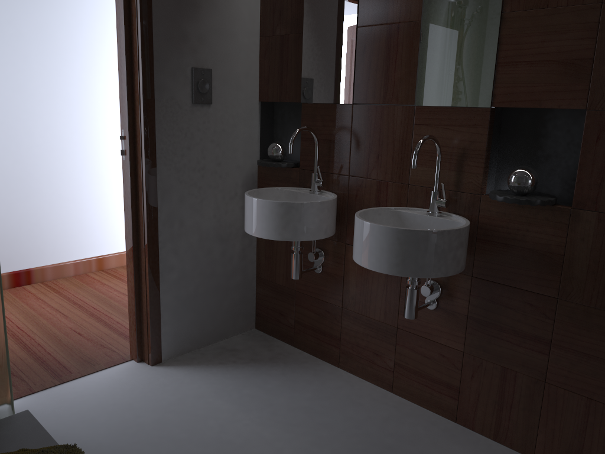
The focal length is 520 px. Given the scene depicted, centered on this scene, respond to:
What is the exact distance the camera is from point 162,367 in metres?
2.53

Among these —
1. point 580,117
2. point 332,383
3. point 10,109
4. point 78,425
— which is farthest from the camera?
point 10,109

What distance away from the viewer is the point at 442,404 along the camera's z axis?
2.20 metres

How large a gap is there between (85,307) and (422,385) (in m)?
2.10

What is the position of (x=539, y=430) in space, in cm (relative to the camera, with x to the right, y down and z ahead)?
(87, 74, 192)

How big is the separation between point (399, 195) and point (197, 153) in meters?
0.99

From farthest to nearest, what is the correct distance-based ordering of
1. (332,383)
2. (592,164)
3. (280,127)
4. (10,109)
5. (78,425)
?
(10,109) > (280,127) > (332,383) > (78,425) > (592,164)

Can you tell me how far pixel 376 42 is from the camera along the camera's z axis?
2.18 meters

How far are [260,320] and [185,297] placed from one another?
526 millimetres

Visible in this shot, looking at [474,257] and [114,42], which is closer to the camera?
[474,257]

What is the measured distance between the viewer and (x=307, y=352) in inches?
108

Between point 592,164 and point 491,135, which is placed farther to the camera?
point 491,135

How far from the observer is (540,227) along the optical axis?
1816 millimetres

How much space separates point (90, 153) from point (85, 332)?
144 cm

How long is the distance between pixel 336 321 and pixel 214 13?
157cm

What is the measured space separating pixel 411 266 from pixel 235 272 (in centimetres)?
130

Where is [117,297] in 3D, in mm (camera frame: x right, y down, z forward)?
(-1208, 456, 3416)

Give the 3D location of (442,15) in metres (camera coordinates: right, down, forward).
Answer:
(0.52, -0.79, 1.96)

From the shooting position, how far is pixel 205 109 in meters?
2.51

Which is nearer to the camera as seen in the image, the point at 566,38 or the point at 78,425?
the point at 566,38

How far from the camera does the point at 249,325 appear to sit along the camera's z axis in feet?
9.76

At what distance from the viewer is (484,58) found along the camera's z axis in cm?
187

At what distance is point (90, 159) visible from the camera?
3.75 metres
